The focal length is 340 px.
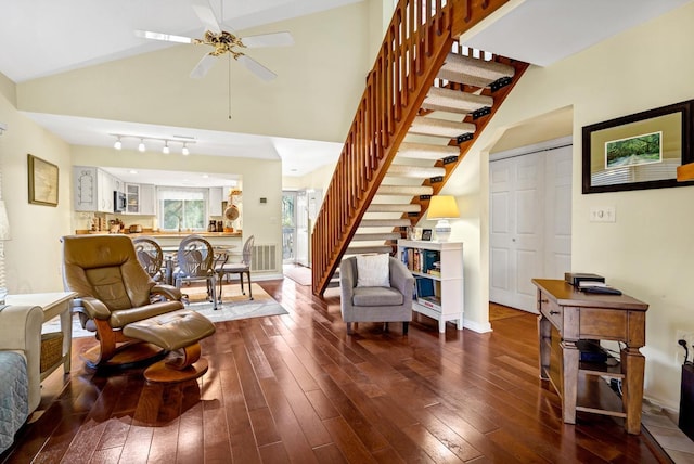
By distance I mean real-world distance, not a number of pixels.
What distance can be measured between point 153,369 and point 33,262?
2746mm

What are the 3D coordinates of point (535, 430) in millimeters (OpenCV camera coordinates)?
(1058, 1119, 1890)

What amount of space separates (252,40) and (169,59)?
6.80 ft

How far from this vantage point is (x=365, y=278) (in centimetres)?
384

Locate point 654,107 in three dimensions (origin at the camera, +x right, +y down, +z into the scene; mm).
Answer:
(1931, -780, 2111)

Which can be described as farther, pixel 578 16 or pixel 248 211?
pixel 248 211

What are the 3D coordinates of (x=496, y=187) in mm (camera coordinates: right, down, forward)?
(2125, -641, 4789)

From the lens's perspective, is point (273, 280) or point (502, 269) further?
point (273, 280)

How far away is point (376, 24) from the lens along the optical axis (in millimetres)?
5332

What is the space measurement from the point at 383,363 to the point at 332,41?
15.6ft

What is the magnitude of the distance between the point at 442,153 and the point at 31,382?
3.74 m

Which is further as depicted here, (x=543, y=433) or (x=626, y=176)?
(x=626, y=176)

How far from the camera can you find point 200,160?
20.9ft

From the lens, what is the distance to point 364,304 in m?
3.47

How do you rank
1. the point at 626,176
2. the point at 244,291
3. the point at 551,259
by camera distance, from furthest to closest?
the point at 244,291
the point at 551,259
the point at 626,176

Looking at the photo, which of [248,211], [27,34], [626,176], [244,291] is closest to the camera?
[626,176]

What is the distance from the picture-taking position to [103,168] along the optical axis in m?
5.91

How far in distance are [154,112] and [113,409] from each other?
143 inches

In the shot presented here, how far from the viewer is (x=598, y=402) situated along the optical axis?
2.01 m

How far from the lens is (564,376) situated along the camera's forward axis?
1939mm

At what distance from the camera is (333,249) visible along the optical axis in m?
4.59

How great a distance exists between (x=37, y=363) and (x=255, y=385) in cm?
132

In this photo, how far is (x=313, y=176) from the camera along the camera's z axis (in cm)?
821
